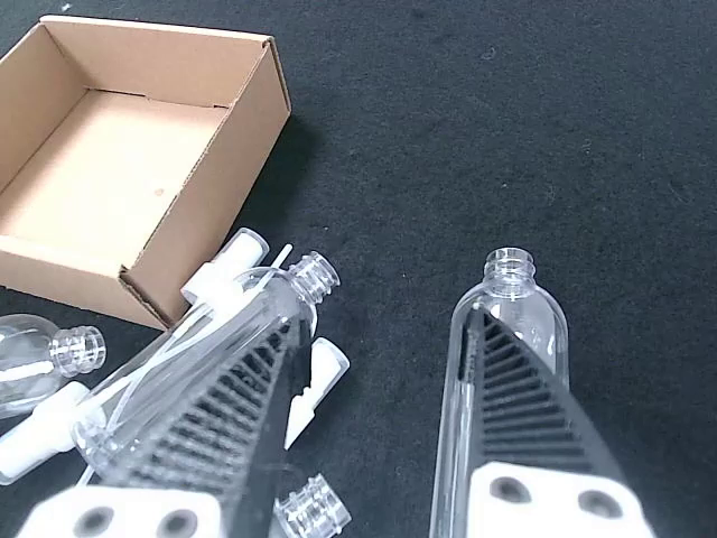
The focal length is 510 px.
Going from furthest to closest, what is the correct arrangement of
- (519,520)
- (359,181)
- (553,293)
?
(359,181)
(553,293)
(519,520)

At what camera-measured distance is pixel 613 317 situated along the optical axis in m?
0.208

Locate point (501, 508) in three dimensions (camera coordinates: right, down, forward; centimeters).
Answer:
(2.3, 3.7, 7.8)

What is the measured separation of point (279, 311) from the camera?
0.198 m

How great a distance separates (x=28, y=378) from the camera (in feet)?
0.695

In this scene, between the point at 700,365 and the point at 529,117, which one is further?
the point at 529,117

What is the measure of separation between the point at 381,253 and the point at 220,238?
79 mm

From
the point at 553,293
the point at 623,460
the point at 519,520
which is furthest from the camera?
the point at 553,293

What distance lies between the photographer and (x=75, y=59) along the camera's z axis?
12.68 inches

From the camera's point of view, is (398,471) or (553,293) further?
(553,293)

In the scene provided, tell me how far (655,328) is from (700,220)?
0.062m

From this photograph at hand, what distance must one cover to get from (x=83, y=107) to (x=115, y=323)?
6.94 inches

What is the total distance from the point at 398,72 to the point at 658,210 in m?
0.167

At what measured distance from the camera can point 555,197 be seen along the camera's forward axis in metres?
0.245

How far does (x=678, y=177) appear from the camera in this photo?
24.2 centimetres

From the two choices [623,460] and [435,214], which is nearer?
[623,460]

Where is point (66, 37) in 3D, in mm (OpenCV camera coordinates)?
(-172, -136, 306)

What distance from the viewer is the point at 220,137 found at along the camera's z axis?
0.757ft

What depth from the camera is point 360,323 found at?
222 millimetres

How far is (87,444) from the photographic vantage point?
0.175 m

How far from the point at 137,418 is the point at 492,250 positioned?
16.1 centimetres

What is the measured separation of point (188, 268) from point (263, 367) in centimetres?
12.8

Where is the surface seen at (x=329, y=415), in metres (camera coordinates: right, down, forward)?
(-0.009, 0.060, 0.202)
